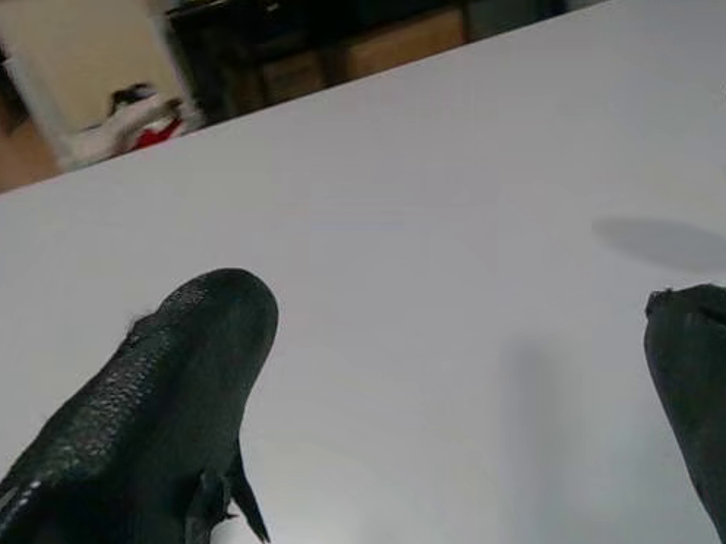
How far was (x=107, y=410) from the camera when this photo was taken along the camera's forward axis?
0.218ft

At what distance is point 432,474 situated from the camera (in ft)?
0.717

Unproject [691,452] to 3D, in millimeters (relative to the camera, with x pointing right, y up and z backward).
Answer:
(48, -26, -84)

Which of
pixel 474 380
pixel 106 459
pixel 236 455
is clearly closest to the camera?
pixel 106 459

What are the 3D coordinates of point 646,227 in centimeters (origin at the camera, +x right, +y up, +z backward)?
(15.3, 2.4, -31.1)

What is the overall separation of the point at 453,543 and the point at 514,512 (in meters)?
0.023

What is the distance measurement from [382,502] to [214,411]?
15.2cm

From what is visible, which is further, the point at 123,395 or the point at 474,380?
the point at 474,380

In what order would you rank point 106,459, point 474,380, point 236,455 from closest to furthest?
point 106,459
point 236,455
point 474,380

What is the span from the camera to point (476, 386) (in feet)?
0.815

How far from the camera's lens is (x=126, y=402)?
2.65 inches

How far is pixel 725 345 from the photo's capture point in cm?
7.6

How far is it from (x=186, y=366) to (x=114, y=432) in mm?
12

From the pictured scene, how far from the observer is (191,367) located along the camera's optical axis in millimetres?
74

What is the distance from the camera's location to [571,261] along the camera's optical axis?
0.304m

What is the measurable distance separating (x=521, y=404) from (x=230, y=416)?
172 millimetres

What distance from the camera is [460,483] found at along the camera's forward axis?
213 millimetres

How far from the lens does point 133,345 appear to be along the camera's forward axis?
75 millimetres

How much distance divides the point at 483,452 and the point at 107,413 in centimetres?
17.8

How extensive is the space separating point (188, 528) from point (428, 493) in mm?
154

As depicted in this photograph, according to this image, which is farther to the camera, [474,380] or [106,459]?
[474,380]

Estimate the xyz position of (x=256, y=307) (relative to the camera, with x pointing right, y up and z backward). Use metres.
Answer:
(-0.016, -0.006, -0.094)
